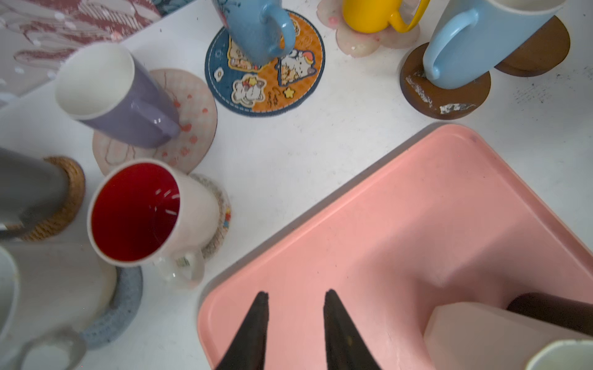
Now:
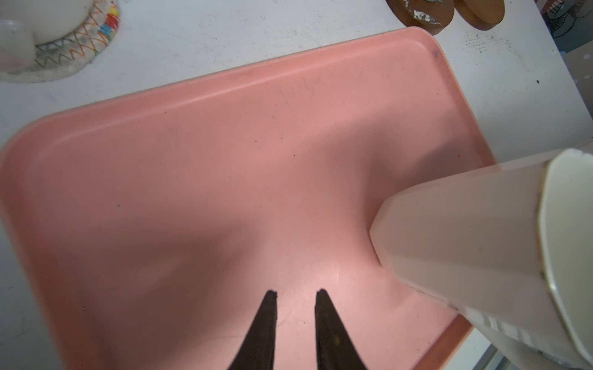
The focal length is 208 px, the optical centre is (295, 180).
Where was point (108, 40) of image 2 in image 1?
[227, 228]
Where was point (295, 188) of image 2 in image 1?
[352, 305]
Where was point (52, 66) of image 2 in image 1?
[207, 255]
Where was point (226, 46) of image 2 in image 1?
[288, 205]
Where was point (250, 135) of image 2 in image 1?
[313, 269]
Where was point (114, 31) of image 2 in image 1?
[229, 221]
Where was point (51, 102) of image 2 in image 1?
[209, 274]
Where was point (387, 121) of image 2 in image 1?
[428, 225]
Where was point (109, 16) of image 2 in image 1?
[226, 214]
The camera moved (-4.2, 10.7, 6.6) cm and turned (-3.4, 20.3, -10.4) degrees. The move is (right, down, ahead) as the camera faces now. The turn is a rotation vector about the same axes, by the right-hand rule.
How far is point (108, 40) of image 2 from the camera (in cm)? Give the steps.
Same point in image 1: (227, 228)
Lens distortion: small, but non-square pixels can throw off triangulation
Depth ~ 14.2 cm
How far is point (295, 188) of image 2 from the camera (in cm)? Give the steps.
Same point in image 1: (352, 305)
Lens distortion: small, but non-square pixels can throw off triangulation
Depth ~ 16.6 cm
